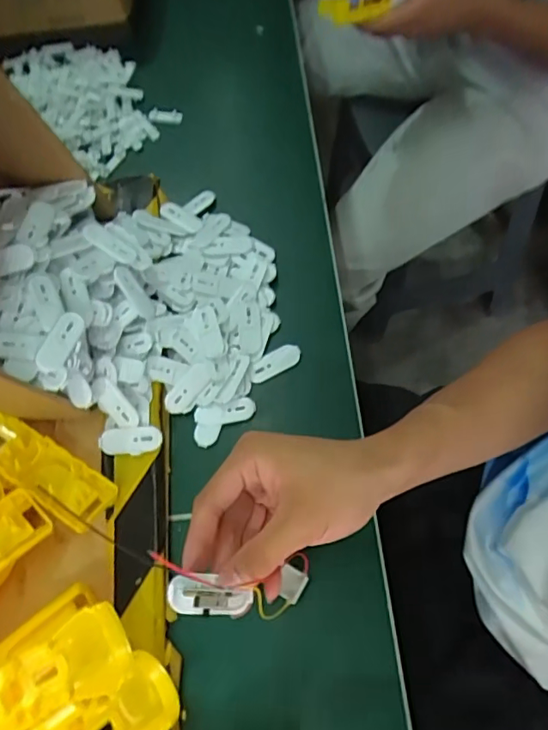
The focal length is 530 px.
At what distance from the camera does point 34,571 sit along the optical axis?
1.310 feet

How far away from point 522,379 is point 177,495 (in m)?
0.282

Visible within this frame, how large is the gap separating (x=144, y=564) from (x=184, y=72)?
0.682 m

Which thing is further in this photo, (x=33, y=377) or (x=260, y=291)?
(x=260, y=291)

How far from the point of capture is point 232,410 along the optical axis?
1.442ft

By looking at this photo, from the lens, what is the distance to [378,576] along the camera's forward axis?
38.8 centimetres

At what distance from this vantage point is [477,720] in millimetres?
453

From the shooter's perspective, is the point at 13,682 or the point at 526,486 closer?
the point at 13,682

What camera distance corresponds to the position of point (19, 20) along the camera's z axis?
0.593 meters

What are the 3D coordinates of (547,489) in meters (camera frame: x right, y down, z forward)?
(0.229, 0.104, 0.443)

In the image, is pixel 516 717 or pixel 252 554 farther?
pixel 516 717

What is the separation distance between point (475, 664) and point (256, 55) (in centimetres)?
73.0

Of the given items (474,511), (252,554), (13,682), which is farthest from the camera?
(474,511)

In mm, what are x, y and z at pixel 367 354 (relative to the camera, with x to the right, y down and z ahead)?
(225, -26, 1280)

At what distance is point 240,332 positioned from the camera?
46.3cm

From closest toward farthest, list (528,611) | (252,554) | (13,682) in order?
(252,554) → (13,682) → (528,611)

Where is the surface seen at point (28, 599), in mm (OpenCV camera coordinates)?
(-183, 175, 395)

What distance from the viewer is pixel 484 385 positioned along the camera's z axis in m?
0.390

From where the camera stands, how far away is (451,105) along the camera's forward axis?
3.024 ft

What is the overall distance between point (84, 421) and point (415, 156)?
2.081ft

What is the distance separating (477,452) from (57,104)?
545mm

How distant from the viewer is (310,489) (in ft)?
0.979

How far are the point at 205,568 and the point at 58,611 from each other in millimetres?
142
